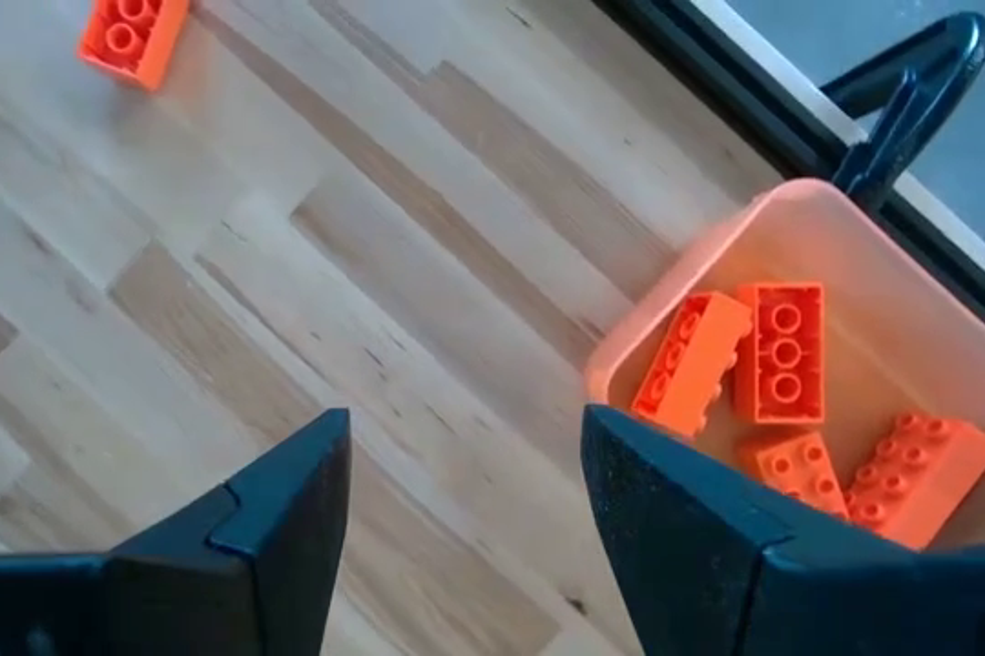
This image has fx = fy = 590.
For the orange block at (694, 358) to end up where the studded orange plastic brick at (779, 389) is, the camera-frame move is 4.7 cm right, 1.5 cm down and 1.3 cm forward.
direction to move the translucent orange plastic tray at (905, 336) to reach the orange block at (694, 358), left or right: left
